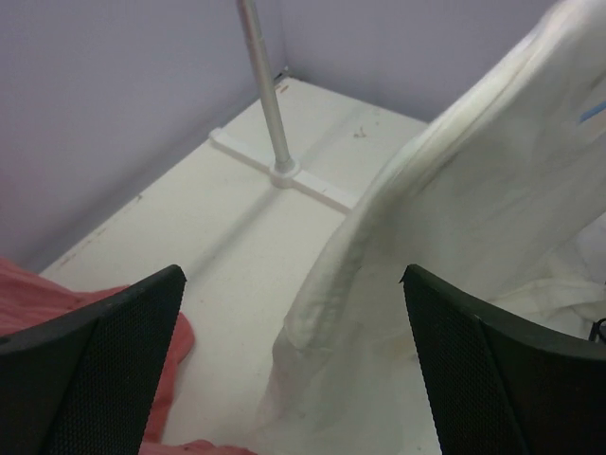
Should you shift left or right to be lined up with the red garment at (32,300)? Answer in a sentence.
Answer: The lateral correction needed for the red garment at (32,300) is to the left.
Project the fingertip-to-red garment at (32,300) vector onto the approach axis: how long is it in mm? No need to be exact. Answer in a sentence.
Answer: The remaining forward travel before the fingers are even with the red garment at (32,300) is 103 millimetres.
